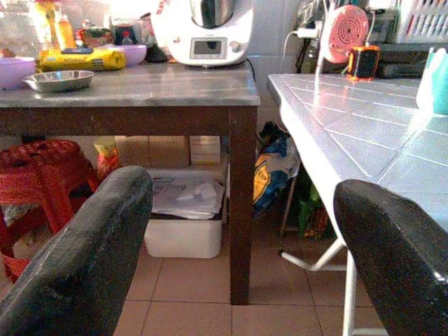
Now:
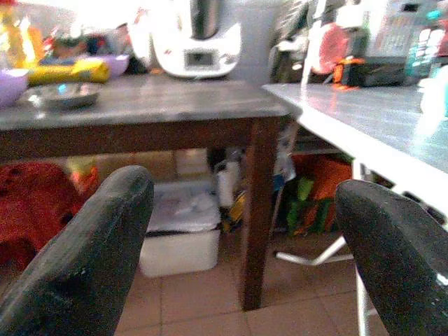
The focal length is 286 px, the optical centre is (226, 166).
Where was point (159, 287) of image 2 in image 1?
[160, 267]
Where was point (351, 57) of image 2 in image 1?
[368, 44]
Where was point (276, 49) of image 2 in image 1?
[295, 36]
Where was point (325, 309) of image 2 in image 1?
[318, 318]
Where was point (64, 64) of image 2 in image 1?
[82, 53]
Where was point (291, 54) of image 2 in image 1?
[311, 42]
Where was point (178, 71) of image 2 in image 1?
[185, 59]
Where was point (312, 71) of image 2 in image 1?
[326, 59]
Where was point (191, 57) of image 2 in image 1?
[199, 46]
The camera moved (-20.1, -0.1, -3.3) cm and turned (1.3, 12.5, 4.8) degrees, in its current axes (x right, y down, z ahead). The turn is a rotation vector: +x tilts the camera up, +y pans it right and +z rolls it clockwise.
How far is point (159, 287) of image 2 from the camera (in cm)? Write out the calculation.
Match in image 1: (160, 267)
Lens distortion: small
Without the rotation = (160, 267) rotated by (-1.3, -12.5, -4.8) degrees = (99, 291)
Disparity in x = 99 - 159 = -60 px
Pixels from centre = 99 - 226 = -127 px
Depth = (focal length * move right - pixels from centre * move ahead) / disparity = (286 * (-20.1) - (-127) * (-3.3)) / (-60) = (-5748.6 - 419.1) / (-60) = -6167.7 / (-60) = 102.8 cm
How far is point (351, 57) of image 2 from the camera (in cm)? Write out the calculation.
Match in image 1: (368, 44)
Lens distortion: small
Without the rotation = (368, 44) rotated by (-1.3, -12.5, -4.8) degrees = (287, 52)
Disparity in x = 287 - 351 = -64 px
Pixels from centre = 287 - 226 = 61 px
Depth = (focal length * move right - pixels from centre * move ahead) / disparity = (286 * (-20.1) - 61 * (-3.3)) / (-64) = (-5748.6 - (-201.3)) / (-64) = -5547.3 / (-64) = 86.7 cm
